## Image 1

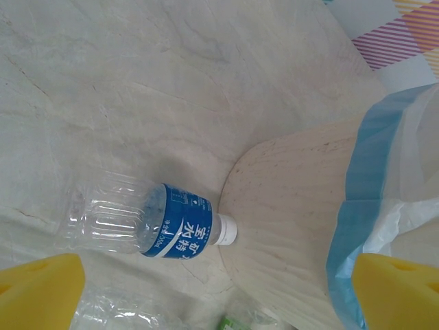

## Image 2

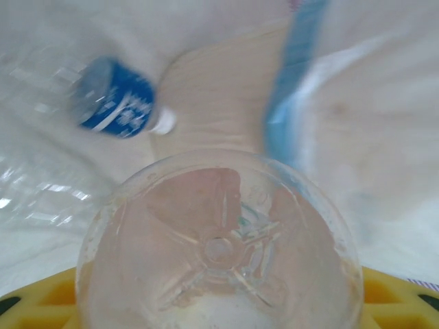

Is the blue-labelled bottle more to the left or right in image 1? left
